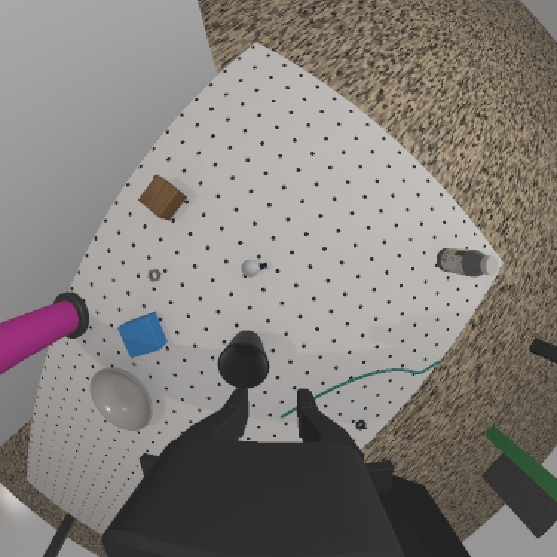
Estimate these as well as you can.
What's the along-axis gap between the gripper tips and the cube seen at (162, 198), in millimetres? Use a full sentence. The axial distance from the jaws to the cube seen at (162, 198) is 205mm.
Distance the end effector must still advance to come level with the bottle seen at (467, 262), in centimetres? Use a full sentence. Depth-wise, along the approach, the bottle seen at (467, 262) lies in front of the fingers by 21cm.
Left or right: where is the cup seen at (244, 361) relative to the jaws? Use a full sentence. The cup seen at (244, 361) is positioned to the gripper's left.
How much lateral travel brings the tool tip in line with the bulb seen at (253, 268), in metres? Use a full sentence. The side offset from the fingertips to the bulb seen at (253, 268) works out to 0.04m to the left.
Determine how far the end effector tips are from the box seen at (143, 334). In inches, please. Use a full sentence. From the end effector fingertips to the box seen at (143, 334) it is 13in.
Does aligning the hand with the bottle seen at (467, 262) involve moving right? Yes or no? yes
